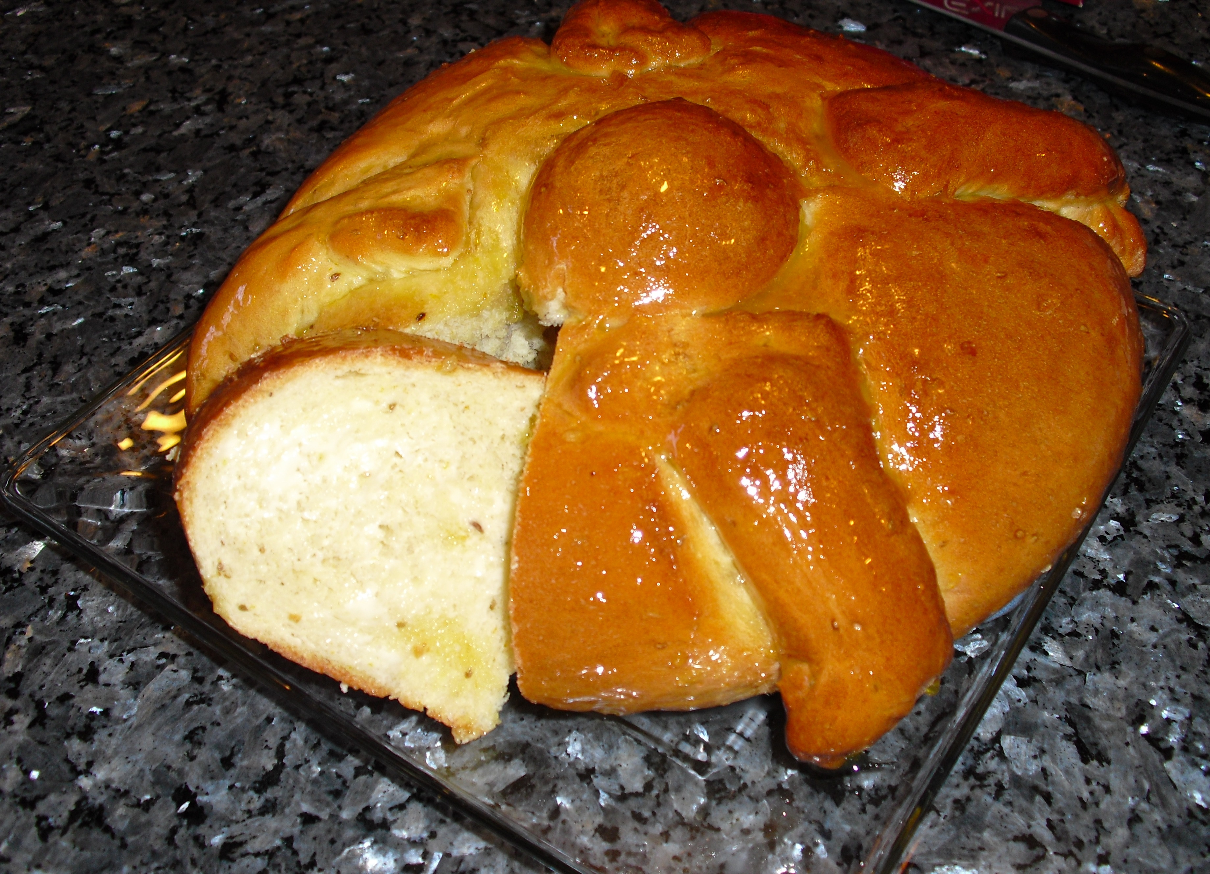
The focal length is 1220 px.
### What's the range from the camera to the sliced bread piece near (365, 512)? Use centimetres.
approximately 29.7 centimetres

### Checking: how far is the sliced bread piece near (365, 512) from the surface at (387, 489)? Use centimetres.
approximately 0.8 centimetres

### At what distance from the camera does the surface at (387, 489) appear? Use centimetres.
approximately 29.7 centimetres

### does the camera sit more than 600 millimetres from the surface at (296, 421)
no

